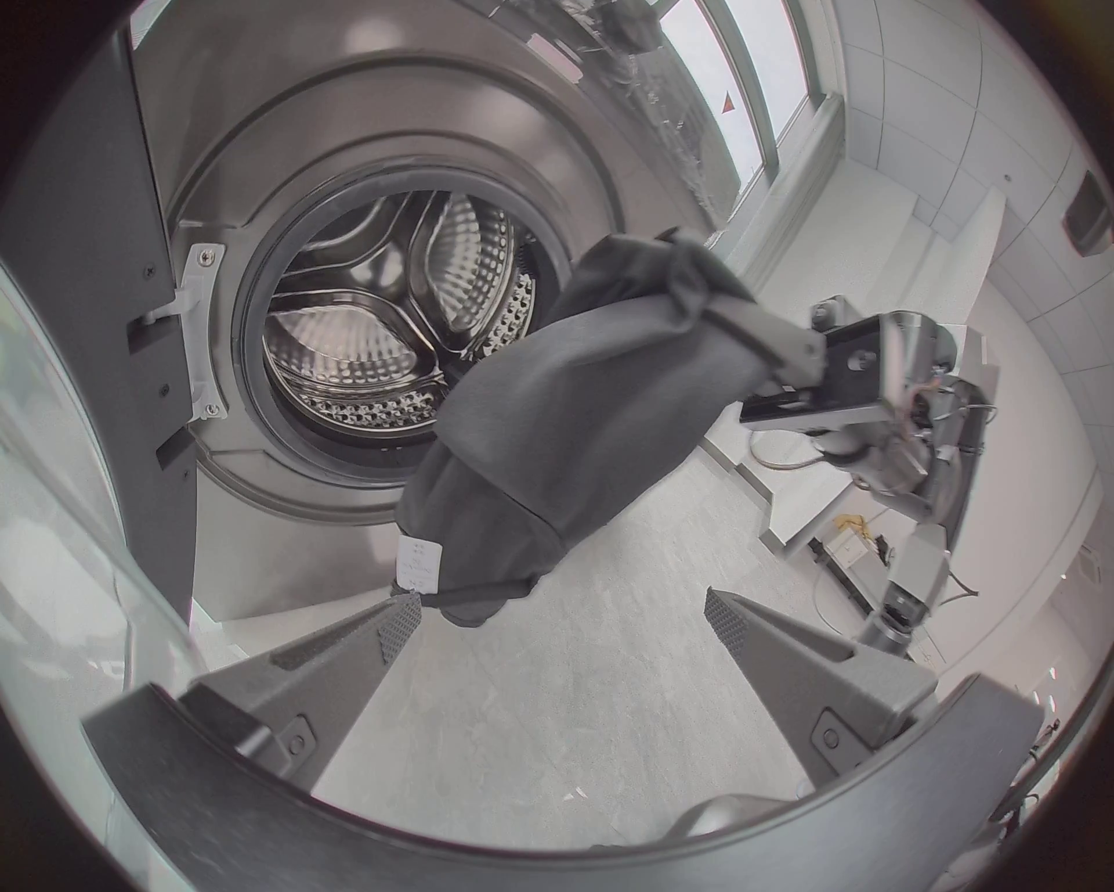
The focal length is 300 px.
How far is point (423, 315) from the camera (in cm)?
49.4
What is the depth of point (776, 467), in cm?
206.3
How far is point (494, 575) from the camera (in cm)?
15.4
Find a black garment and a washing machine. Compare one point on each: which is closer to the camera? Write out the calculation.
Black garment: pixel (582, 413), depth ≈ 12.1 cm
Washing machine: pixel (423, 252), depth ≈ 40.8 cm
Depths: 12.1 < 40.8
Closer: black garment
